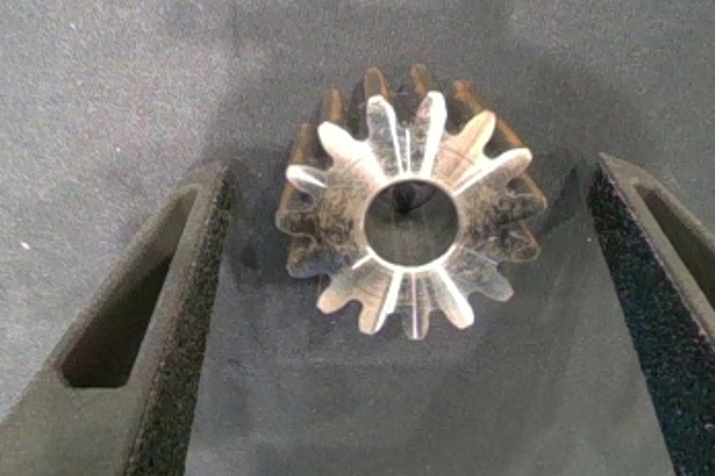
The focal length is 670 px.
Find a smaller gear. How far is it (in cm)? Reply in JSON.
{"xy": [404, 205], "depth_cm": 11.8}
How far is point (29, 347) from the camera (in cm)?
14.4
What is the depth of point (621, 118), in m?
0.123
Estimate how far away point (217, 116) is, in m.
0.124
